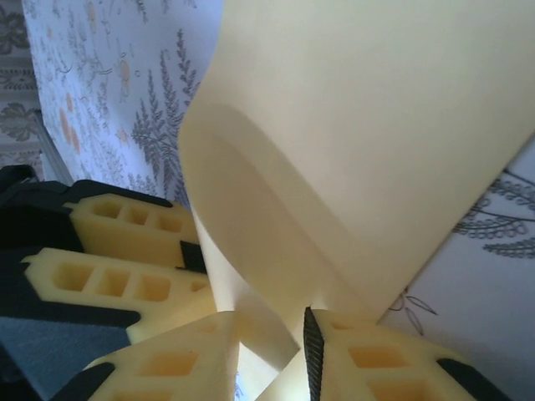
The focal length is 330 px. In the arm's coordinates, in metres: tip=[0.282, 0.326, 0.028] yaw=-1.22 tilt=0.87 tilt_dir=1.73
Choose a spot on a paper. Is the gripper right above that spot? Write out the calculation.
Paper: at (340, 119)
Where the gripper would land: (289, 315)
Gap right in the image ~ 0.007 m
Gap up in the image ~ 0.057 m
Image right, in the arm's axes = (cos(yaw), sin(yaw)) = (cos(-1.22), sin(-1.22)) = (0.344, -0.939)
Image up, in the arm's axes = (-sin(yaw), cos(yaw)) = (0.939, 0.344)
Move = gap right * image right + gap up * image up = 0.007 * (0.344, -0.939) + 0.057 * (0.939, 0.344) = (0.056, 0.013) m
New position = tip + move = (0.282, 0.326) + (0.056, 0.013) = (0.338, 0.339) m
Distance to move = sqrt(0.056**2 + 0.013**2) = 0.057 m
Lined up (within 0.02 m)? 0.057 >= 0.02, so no
